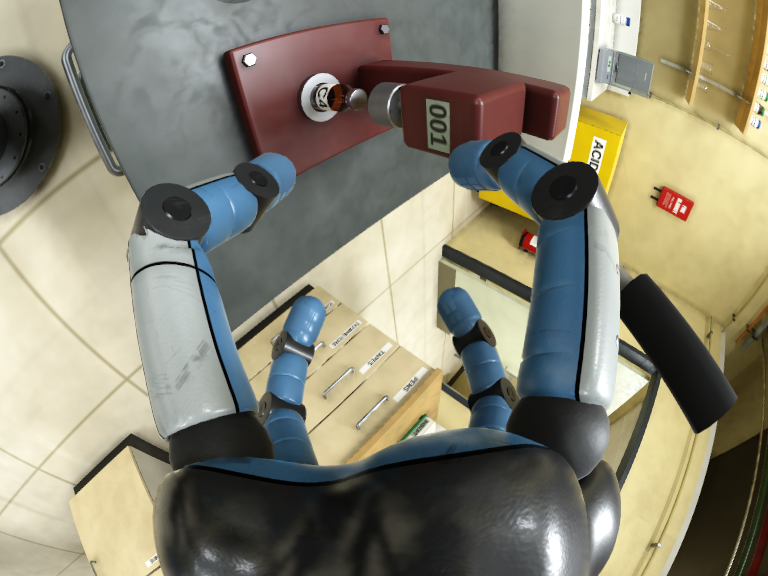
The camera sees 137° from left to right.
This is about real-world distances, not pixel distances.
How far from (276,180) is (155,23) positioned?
0.772 ft

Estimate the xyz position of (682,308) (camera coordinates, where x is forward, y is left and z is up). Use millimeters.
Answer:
(1965, -2631, -181)

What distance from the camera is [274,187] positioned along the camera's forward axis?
9.2 centimetres

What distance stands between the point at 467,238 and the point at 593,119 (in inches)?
59.14

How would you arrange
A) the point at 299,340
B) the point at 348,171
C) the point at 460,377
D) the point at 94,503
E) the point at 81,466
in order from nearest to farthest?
the point at 299,340 < the point at 348,171 < the point at 94,503 < the point at 81,466 < the point at 460,377

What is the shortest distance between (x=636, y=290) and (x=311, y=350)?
6.24 inches

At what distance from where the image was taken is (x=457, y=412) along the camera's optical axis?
177.1 cm

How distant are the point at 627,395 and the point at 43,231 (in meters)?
3.530

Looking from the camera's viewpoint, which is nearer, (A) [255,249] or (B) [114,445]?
(A) [255,249]

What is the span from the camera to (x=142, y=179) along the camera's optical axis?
0.213 meters

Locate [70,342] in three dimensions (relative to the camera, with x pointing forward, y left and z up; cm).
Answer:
(81.1, 121.6, -21.1)

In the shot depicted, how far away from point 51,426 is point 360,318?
1.614 m

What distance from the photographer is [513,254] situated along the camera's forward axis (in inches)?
102.35

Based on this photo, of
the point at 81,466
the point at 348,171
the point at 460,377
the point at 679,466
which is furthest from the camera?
the point at 460,377

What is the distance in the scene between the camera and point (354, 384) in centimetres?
123.4

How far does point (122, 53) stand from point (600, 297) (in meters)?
0.318

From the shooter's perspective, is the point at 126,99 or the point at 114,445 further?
the point at 114,445

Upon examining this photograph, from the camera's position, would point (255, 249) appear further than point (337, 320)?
No

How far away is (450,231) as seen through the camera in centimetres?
273.0

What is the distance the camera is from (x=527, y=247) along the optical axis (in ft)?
8.245

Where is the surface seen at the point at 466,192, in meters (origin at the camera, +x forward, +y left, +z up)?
(2.623, -0.710, 0.822)

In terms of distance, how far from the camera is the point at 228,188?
75 millimetres

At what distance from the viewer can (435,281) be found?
2974mm
